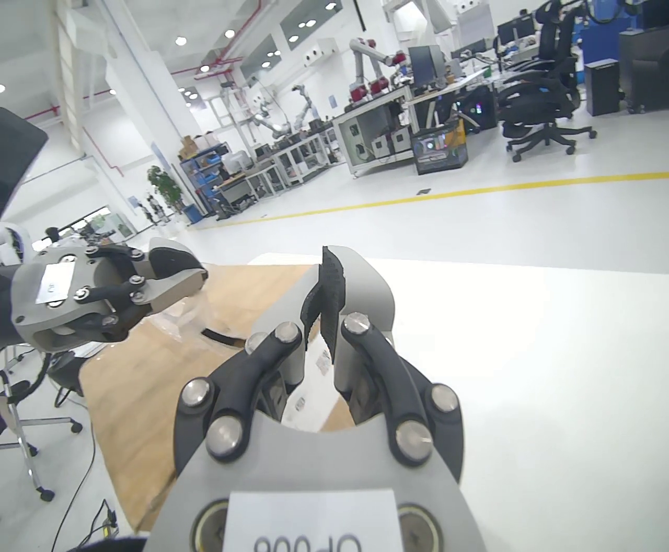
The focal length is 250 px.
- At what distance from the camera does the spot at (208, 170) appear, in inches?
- 230.3 in.
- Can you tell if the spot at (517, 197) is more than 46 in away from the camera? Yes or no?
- Yes.
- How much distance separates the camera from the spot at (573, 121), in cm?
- 225.8 cm.
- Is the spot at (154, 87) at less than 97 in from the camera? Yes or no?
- No.
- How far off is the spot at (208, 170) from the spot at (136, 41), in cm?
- 271.7 cm.
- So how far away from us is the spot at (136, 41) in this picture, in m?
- 4.498 m.
